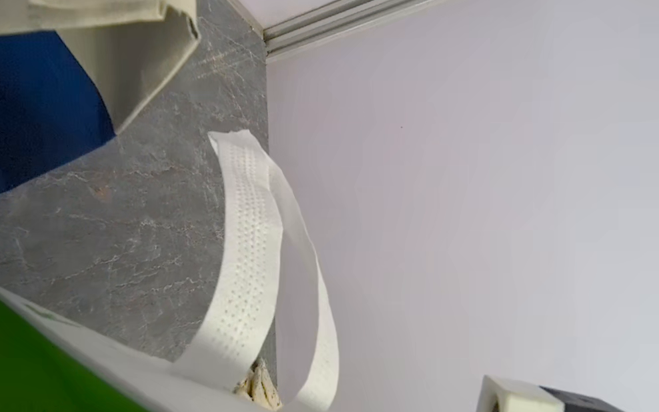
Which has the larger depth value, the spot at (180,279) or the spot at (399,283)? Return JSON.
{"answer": "spot at (399,283)"}
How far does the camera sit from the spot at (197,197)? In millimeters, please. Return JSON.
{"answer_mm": 502}
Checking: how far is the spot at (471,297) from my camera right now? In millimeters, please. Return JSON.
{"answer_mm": 611}
